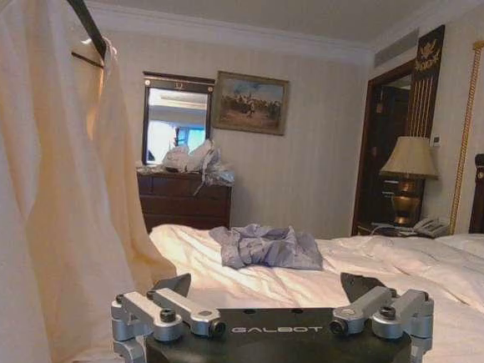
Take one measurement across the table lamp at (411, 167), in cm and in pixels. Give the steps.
Real size ~ 60.3 cm
Edge pixels: (393, 207), (425, 137)
Size in the image = sqrt((425 - 393)**2 + (207 - 137)**2) = 77 px
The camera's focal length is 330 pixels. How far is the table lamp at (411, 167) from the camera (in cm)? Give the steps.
Distance = focal length * real size / size in the image = 330 * 60.3 / 77 = 258.4 cm
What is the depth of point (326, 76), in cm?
378.7
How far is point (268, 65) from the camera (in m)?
3.660
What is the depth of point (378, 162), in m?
3.808
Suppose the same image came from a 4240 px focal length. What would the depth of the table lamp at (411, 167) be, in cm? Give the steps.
Distance = focal length * real size / size in the image = 4240 * 60.3 / 77 = 3320.4 cm
